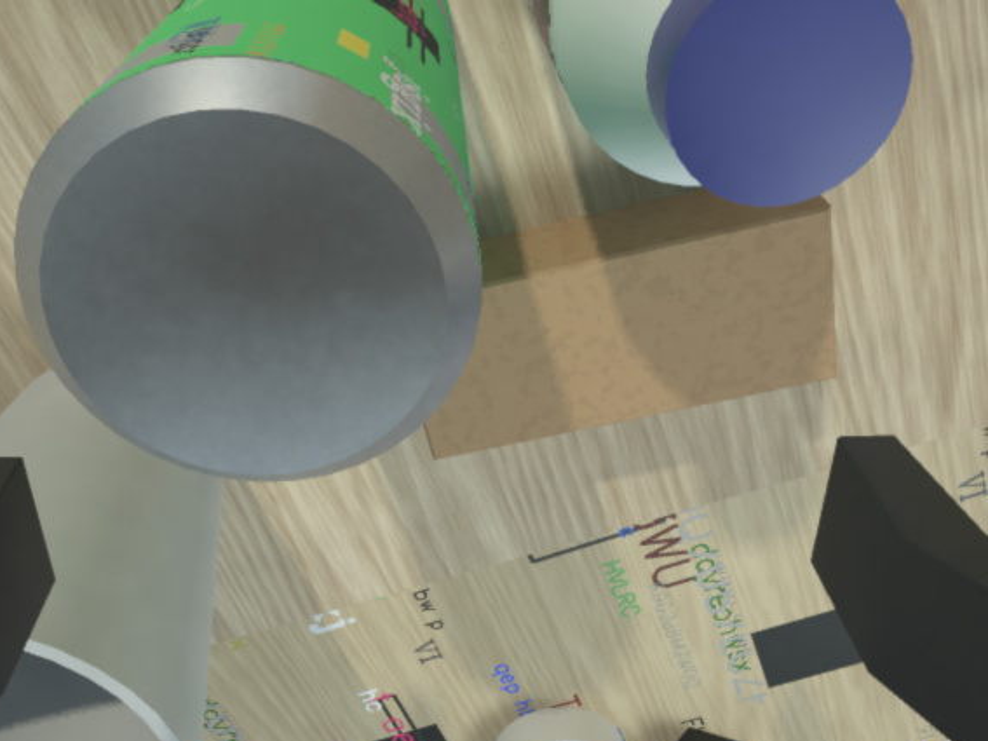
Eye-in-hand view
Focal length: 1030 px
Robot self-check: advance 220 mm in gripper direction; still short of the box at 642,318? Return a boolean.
False
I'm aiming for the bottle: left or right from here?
Right
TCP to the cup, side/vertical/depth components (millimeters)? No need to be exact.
59 mm left, 47 mm down and 30 mm forward
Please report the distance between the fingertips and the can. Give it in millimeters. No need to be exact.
45 mm
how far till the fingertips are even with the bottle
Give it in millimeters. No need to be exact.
19 mm
